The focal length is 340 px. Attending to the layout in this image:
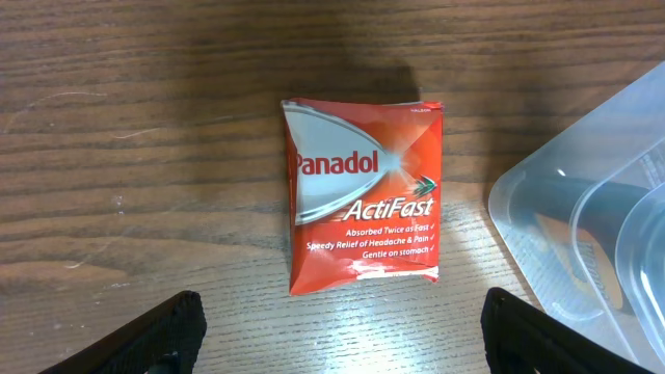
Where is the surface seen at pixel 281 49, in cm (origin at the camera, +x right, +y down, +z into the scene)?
(-2.6, -6.8, 16.6)

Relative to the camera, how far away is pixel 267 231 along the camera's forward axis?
17.5cm

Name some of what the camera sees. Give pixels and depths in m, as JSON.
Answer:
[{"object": "container", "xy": [582, 209], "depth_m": 0.193}, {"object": "red Panadol packet", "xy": [364, 192], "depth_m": 0.141}]

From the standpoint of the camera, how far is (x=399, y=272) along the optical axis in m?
0.147

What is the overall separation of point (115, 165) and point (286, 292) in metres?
0.106

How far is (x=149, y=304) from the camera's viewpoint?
0.568 feet

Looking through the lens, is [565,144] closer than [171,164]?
No

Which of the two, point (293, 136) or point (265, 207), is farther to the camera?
point (265, 207)

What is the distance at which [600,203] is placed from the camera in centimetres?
19.4

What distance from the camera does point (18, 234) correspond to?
0.535 feet

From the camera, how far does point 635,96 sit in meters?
0.188

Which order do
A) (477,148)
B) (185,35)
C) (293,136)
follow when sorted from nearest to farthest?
(293,136) < (185,35) < (477,148)

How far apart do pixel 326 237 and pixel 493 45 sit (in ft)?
0.440

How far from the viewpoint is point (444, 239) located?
0.610 feet

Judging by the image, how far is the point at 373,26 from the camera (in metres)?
0.169

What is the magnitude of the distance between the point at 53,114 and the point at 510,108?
0.230 m

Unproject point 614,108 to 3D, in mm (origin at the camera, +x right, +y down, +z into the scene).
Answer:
(157, -44, 187)

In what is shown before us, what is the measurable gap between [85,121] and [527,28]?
229 millimetres
